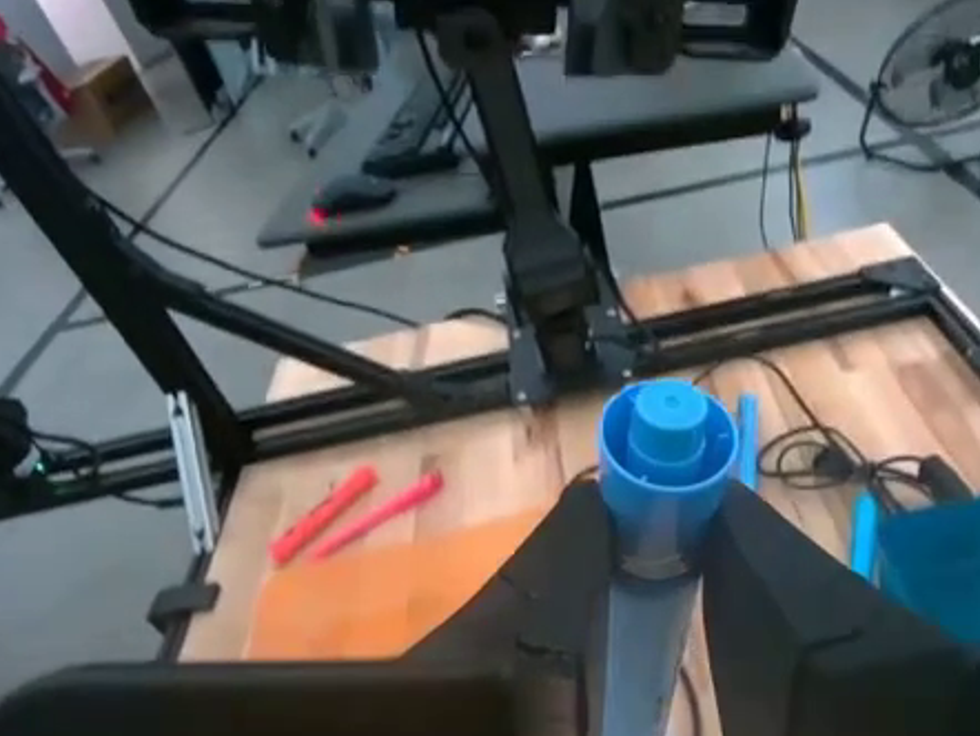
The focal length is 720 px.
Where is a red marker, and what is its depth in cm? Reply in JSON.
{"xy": [315, 519], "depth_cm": 66.0}
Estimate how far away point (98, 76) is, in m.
4.849
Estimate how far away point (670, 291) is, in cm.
83.6
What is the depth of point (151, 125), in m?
5.128
